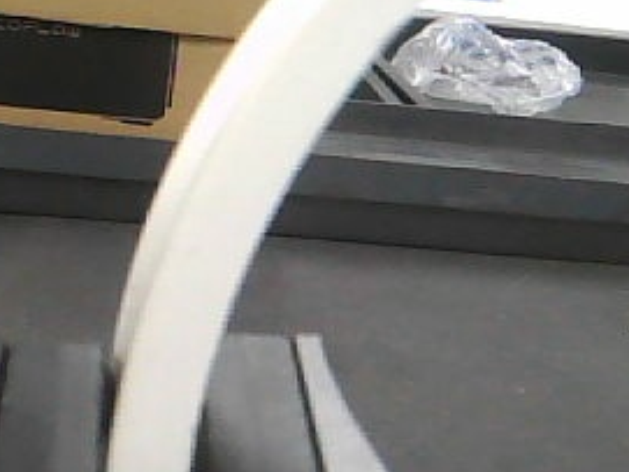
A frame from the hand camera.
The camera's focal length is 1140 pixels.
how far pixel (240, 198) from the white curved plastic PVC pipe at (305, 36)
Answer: About 1.4 cm apart.
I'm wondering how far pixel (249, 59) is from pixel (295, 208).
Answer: It comes to 87.1 cm.
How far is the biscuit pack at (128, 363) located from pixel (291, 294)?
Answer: I can't answer that: there isn't a biscuit pack in the photo.
